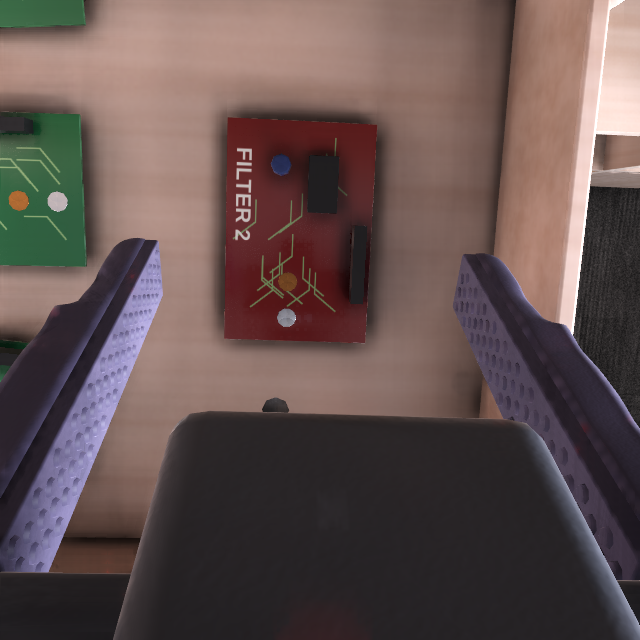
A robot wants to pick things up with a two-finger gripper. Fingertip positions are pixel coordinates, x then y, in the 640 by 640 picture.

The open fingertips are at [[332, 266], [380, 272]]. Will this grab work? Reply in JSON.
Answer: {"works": true}

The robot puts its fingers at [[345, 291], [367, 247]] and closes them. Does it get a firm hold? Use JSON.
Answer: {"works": false, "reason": "too_narrow"}

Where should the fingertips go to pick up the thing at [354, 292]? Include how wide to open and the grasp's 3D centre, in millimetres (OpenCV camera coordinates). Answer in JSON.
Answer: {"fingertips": [[324, 262], [388, 263]], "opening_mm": 27, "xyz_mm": [15, -24, 253]}

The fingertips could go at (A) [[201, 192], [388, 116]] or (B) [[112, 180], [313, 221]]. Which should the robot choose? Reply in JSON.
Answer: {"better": "A", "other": "finger_hits_object"}

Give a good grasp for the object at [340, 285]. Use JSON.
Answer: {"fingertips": [[201, 230], [396, 237]]}

